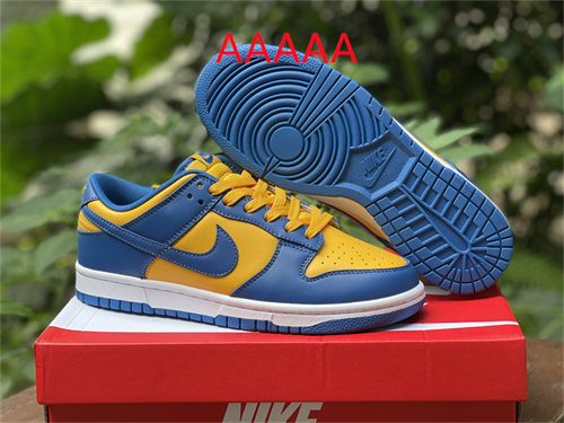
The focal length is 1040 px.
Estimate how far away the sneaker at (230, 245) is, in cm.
82.8
